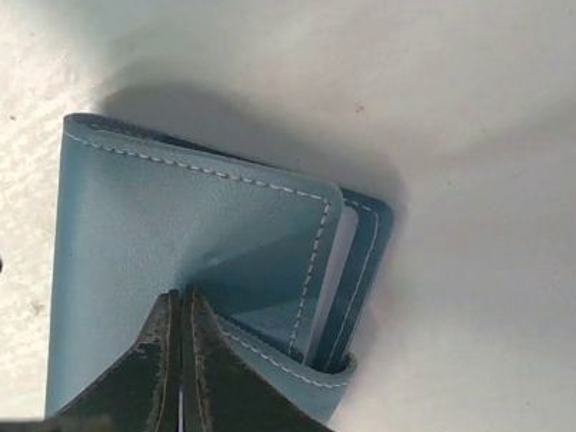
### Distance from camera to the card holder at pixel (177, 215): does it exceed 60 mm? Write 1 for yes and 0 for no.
1

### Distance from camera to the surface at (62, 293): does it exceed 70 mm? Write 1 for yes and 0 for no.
1

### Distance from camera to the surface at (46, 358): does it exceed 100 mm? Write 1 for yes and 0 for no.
1

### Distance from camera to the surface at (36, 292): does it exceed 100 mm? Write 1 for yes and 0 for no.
1

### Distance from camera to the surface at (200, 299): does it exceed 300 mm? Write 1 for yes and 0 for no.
0

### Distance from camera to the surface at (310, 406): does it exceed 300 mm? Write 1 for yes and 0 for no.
0

